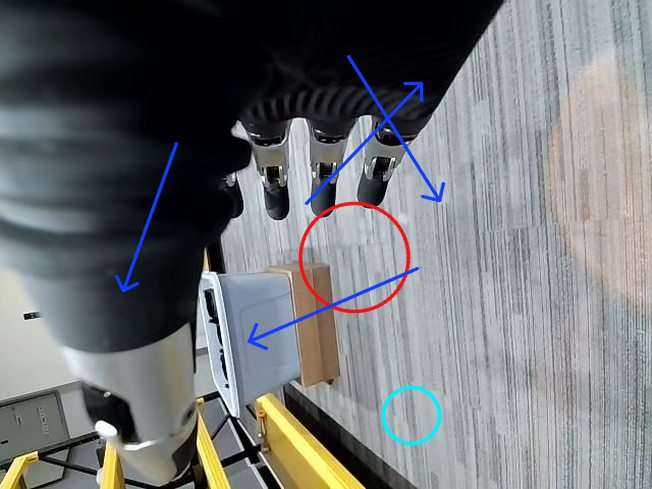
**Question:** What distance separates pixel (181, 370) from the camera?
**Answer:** about 76 mm

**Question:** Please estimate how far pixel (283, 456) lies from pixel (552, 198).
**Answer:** about 1099 mm

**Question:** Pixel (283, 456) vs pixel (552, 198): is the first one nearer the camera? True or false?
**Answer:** false

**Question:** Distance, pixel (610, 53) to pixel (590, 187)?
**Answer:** about 167 mm

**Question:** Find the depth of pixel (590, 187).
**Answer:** about 443 mm

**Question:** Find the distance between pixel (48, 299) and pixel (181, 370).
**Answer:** about 31 mm

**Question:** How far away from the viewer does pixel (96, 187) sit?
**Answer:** about 50 mm

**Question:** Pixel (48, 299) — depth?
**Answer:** about 57 mm

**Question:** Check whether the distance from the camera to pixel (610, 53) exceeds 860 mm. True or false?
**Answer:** false

